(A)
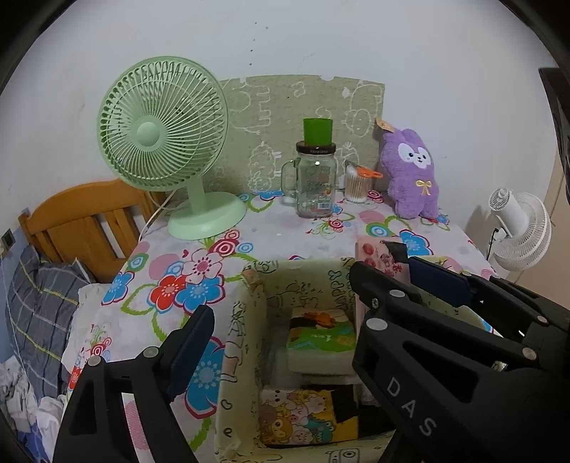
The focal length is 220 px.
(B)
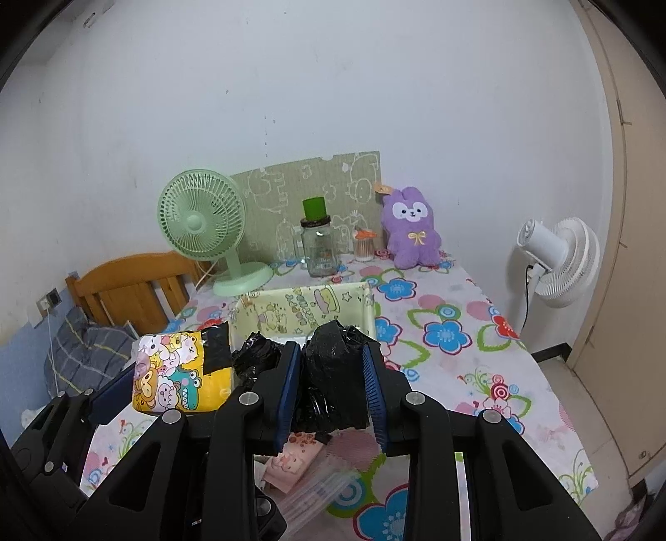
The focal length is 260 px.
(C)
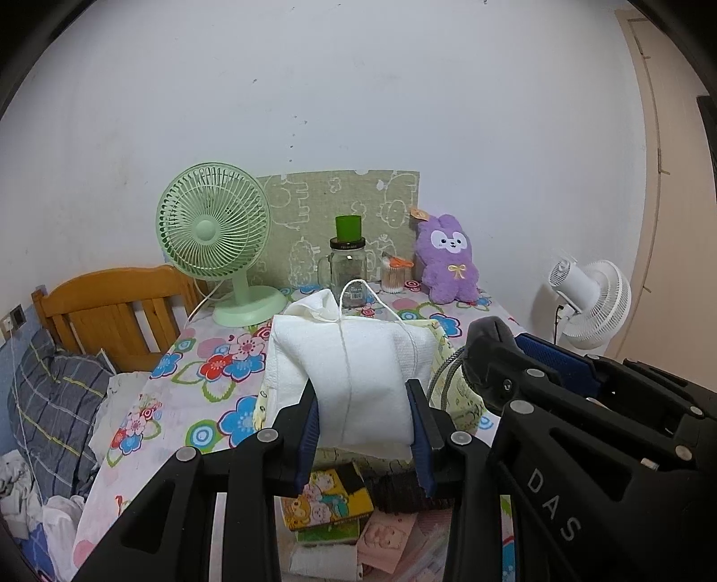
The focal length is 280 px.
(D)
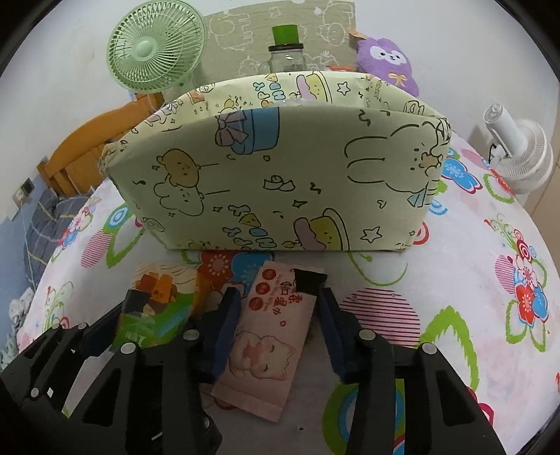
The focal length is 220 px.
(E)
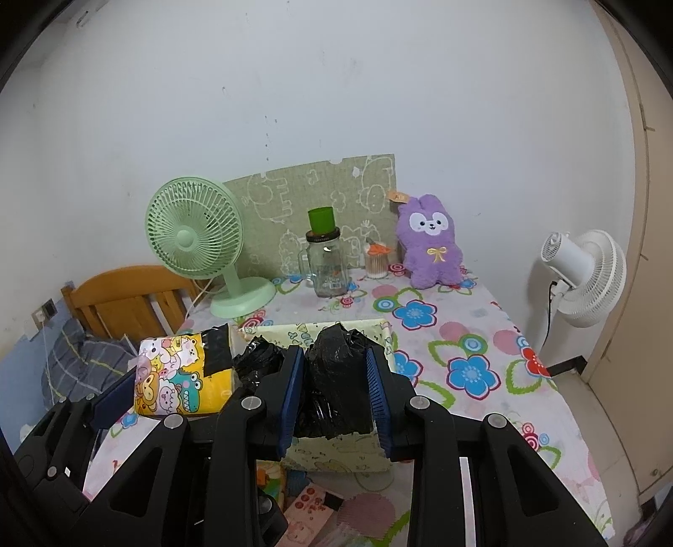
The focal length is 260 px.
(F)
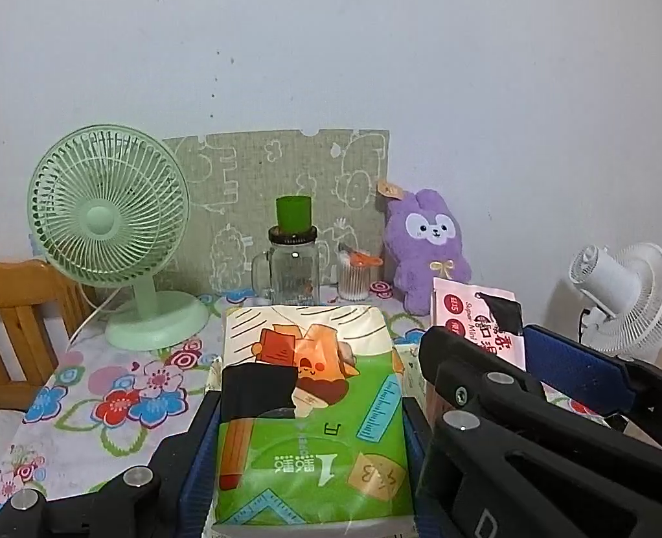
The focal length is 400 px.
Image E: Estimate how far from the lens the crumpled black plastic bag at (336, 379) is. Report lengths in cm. 11.2
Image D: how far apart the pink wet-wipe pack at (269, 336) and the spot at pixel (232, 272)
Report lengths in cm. 5.6
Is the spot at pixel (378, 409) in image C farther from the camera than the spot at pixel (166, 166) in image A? No
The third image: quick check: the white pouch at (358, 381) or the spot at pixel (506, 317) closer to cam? white pouch at (358, 381)
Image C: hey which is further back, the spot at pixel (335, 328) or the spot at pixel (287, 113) spot at pixel (287, 113)
